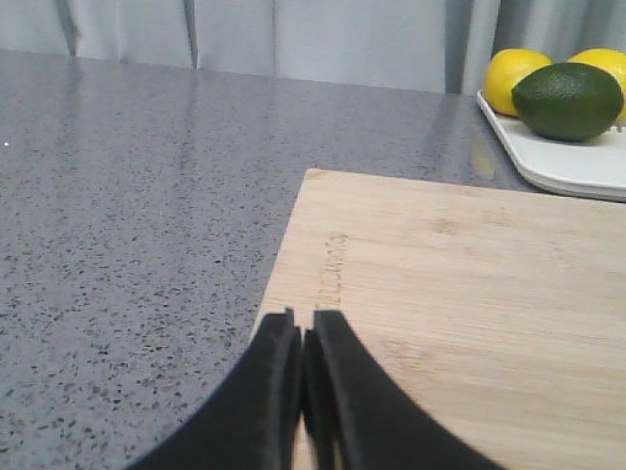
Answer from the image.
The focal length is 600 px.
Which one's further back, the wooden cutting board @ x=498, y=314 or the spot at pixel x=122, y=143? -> The spot at pixel x=122, y=143.
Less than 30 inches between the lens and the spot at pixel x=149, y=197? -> Yes.
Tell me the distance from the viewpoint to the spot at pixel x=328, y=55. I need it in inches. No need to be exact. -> 26 inches.
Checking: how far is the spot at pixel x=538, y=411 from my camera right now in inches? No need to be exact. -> 8 inches.
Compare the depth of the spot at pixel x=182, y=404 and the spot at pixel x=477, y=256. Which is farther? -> The spot at pixel x=477, y=256.
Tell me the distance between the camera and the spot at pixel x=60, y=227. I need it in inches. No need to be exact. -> 12 inches.
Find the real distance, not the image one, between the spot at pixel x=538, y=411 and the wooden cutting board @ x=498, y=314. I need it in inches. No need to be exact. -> 2 inches.
